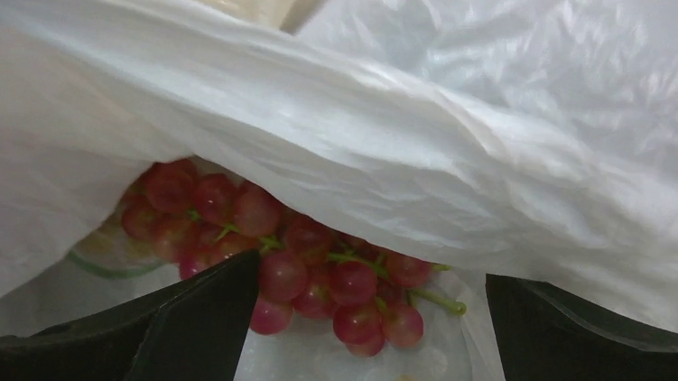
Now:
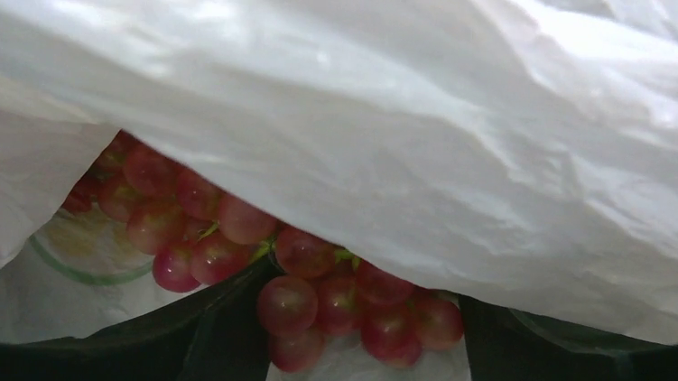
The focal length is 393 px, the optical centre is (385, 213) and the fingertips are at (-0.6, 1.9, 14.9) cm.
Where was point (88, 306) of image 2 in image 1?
[102, 295]
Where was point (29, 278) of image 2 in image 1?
[51, 277]
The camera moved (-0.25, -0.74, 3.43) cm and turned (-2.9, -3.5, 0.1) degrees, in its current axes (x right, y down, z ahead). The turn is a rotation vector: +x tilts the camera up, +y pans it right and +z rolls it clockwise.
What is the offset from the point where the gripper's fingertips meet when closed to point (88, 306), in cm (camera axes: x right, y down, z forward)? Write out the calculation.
In image 1: (102, 295)
Lens distortion: small
With the camera's turn undone = (102, 295) rotated by (2.9, 3.5, -0.1) degrees = (139, 272)
Parallax in x = 139 - 88 = 51 px
Pixels from centre = 139 - 385 = -246 px
Depth = (focal length * move right - pixels from centre * move ahead) / parallax = (393 * (-0.25) - (-246) * 3.43) / 51 = (-98.25 - (-843.78)) / 51 = 745.53 / 51 = 14.6 cm
Right of the camera: about -11.2 cm
Down from the camera: about 3.5 cm
Offset = (right, down, depth) - fingertips = (-11.2, 3.5, 14.6) - (-0.6, 1.9, 14.9) = (-10.6, 1.6, -0.3) cm
Would closing now pinch that exact spot? no
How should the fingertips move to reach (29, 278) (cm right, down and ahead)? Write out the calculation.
In image 1: (51, 277)
Lens distortion: small
With the camera's turn undone = (51, 277) rotated by (2.9, 3.5, -0.1) degrees = (92, 255)
Parallax in x = 92 - 29 = 63 px
Pixels from centre = 92 - 385 = -293 px
Depth = (focal length * move right - pixels from centre * move ahead) / parallax = (393 * (-0.25) - (-293) * 3.43) / 63 = (-98.25 - (-1004.99)) / 63 = 906.74 / 63 = 14.4 cm
Right of the camera: about -13.2 cm
Down from the camera: about 2.4 cm
Offset = (right, down, depth) - fingertips = (-13.2, 2.4, 14.4) - (-0.6, 1.9, 14.9) = (-12.6, 0.5, -0.5) cm
Would closing now pinch that exact spot? no
